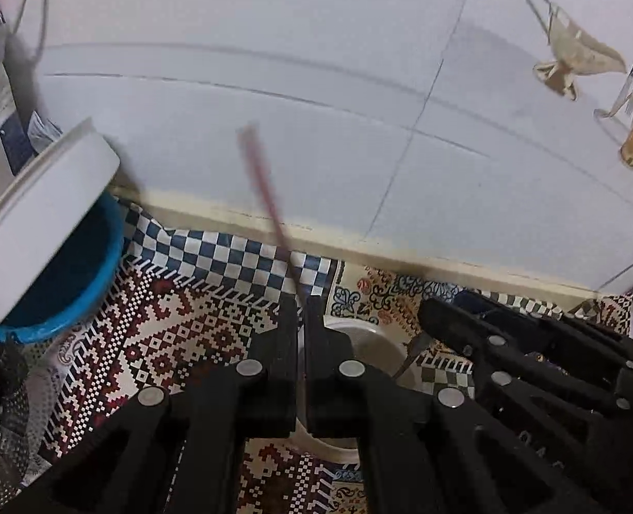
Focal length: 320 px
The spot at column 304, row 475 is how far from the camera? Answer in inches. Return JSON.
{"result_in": 8.2}

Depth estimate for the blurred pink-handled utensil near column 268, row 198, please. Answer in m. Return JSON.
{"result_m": 0.286}

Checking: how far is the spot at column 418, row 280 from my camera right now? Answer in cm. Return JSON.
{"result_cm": 32.5}

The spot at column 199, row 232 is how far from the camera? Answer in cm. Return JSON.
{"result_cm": 29.5}

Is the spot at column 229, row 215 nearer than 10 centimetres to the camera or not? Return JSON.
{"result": false}

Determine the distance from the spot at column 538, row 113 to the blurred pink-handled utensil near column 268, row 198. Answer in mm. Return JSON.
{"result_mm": 251}

